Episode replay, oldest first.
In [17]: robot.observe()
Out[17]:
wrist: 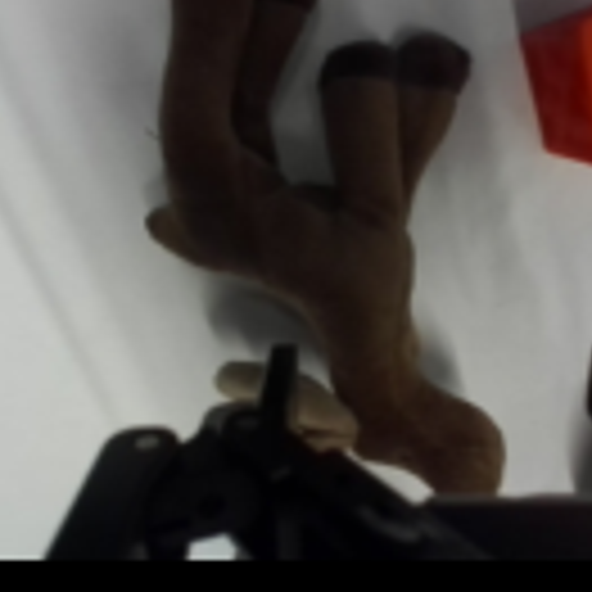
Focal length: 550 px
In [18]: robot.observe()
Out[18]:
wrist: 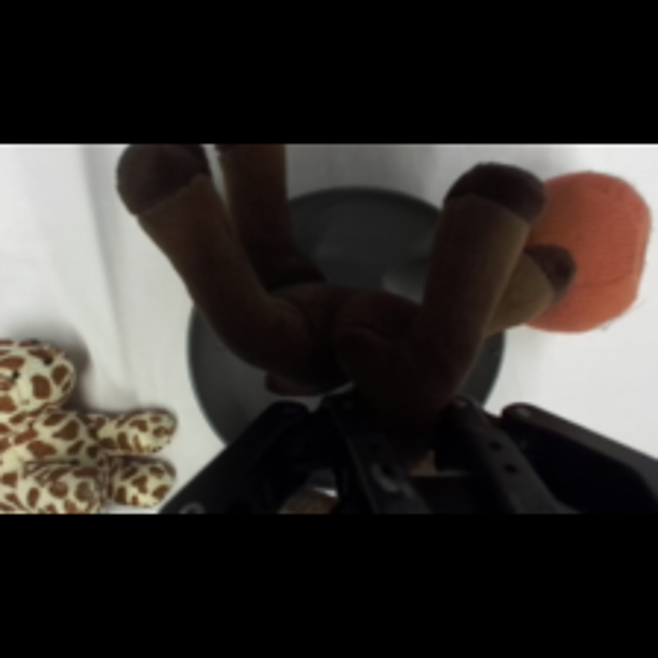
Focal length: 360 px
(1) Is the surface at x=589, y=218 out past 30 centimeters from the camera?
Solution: nope
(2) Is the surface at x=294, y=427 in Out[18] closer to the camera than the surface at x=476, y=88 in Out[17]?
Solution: yep
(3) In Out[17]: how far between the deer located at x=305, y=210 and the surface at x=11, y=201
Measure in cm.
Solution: 13.9 centimeters
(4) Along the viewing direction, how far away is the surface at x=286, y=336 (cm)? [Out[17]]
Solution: 27.5 centimeters
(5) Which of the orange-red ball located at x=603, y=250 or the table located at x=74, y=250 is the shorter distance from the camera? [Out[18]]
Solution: the orange-red ball
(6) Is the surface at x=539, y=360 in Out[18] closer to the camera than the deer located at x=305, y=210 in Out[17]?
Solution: nope
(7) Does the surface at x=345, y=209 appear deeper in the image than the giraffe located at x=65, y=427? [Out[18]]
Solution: nope
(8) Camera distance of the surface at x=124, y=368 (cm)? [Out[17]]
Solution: 28.1 centimeters
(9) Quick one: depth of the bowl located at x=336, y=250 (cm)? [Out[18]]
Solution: 19.6 centimeters
